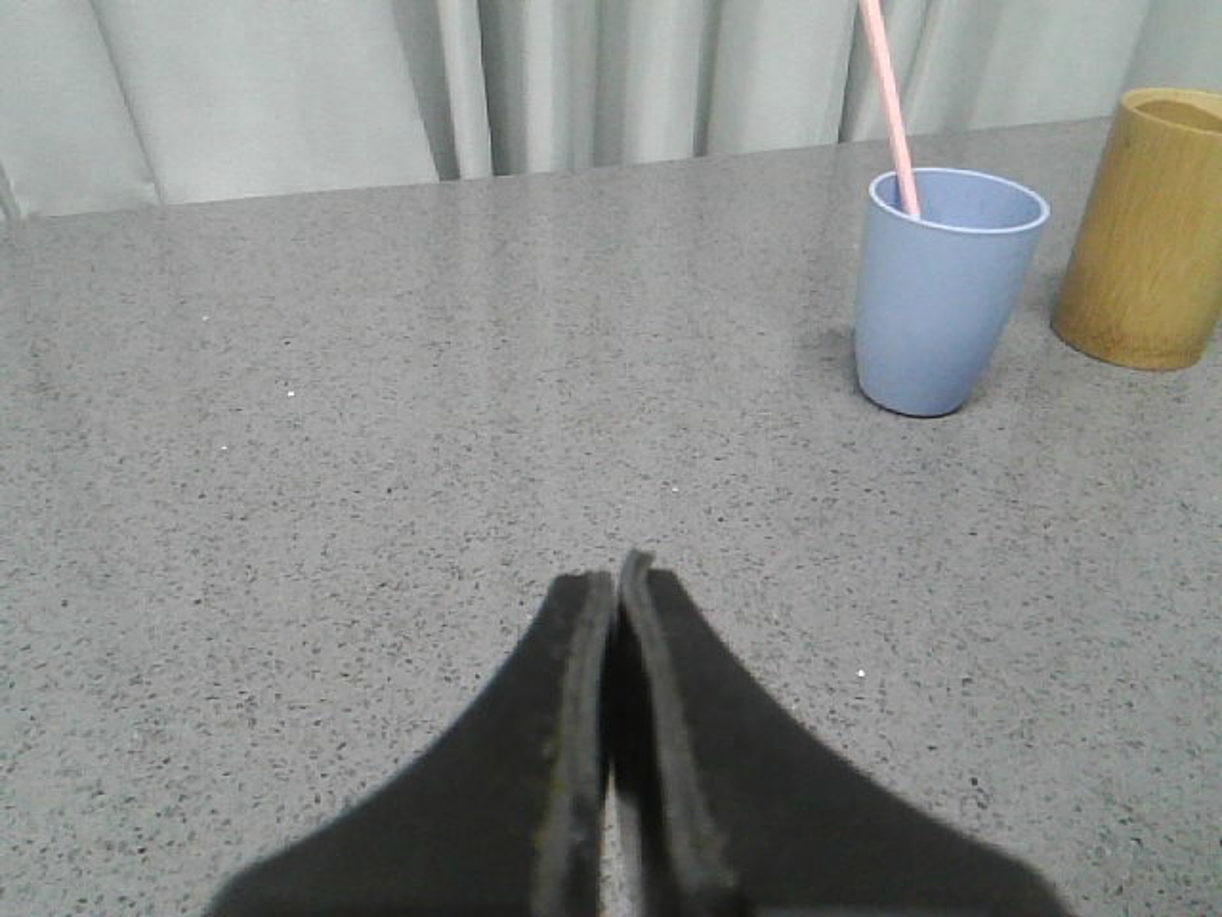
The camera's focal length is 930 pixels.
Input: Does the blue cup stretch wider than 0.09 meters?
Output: No.
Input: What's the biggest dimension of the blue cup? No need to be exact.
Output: Roughly 0.12 meters.
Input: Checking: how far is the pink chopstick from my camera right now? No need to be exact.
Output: Roughly 0.45 meters.
